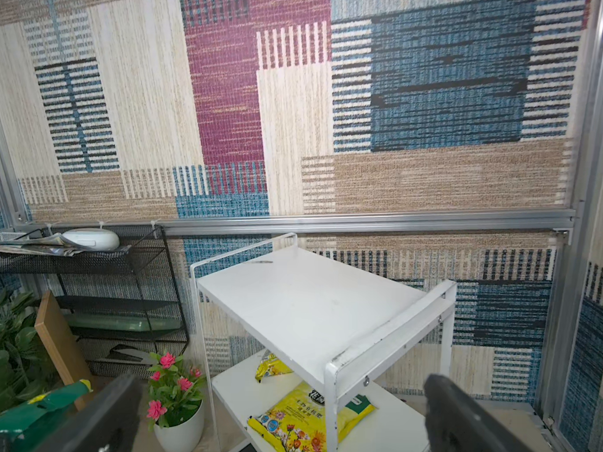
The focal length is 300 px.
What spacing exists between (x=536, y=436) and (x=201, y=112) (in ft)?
2.870

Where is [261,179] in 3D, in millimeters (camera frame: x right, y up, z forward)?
(-87, 93, 624)

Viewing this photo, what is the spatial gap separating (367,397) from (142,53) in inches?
28.01

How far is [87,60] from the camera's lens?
1.929 ft

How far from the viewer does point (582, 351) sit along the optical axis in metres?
0.587

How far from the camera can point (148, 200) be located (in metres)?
0.664

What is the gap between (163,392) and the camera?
0.529 metres

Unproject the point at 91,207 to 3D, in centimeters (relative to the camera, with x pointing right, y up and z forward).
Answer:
(-50.9, 4.2, 68.4)

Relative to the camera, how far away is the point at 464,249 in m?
0.623

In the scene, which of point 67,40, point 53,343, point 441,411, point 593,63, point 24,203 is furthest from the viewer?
point 24,203

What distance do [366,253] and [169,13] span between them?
1.936 ft

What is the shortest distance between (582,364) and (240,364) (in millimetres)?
635

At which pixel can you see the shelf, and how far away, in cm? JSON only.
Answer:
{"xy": [312, 312], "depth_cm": 35.4}

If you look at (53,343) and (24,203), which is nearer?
(53,343)

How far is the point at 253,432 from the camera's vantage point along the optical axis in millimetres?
406

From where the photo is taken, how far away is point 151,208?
669 mm

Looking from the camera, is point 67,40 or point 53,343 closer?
point 53,343

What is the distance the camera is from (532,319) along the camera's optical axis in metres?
0.642
